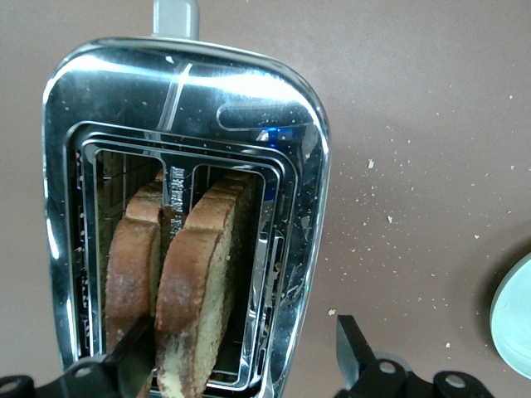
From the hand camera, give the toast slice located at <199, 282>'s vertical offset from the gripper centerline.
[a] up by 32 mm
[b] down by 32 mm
[a]
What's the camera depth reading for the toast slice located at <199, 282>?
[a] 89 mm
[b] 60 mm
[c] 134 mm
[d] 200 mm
[c]
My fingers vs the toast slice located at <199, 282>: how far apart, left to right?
left by 18 mm
